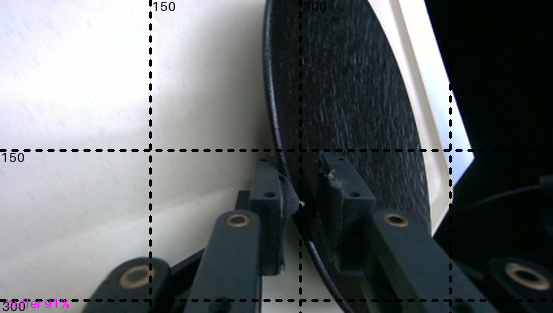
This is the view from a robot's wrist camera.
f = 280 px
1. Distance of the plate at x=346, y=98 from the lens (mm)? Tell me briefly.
Close to 188 mm.
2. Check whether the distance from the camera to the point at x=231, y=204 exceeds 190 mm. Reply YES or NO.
NO
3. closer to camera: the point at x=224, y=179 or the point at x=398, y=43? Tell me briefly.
The point at x=224, y=179, it seems.
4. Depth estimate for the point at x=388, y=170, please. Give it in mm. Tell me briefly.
About 209 mm.
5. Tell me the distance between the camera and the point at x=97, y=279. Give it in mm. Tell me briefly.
Depth: 85 mm.
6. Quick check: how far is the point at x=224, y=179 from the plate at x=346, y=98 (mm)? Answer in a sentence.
They're about 107 mm apart.
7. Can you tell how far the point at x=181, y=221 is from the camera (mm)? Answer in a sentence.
It's 105 mm away.
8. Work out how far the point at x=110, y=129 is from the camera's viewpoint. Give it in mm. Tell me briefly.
About 95 mm from the camera.
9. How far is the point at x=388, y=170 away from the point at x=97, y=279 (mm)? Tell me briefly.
Roughly 187 mm.
